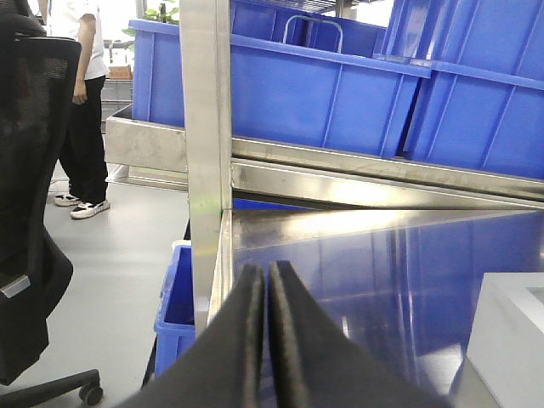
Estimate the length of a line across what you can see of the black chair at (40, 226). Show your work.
Real size ≈ 66.2 cm
Edges: (40, 26), (40, 354)
Size in the image = 354 - 26 = 328 px
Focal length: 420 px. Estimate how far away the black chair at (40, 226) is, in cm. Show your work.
Depth = focal length · real size / size in the image = 420 · 66.2 / 328 = 84.8 cm
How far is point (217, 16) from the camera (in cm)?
54.8
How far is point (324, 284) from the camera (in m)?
0.45
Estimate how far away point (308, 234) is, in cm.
56.4
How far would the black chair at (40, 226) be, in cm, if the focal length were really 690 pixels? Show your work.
Depth = focal length · real size / size in the image = 690 · 66.2 / 328 = 139.3 cm
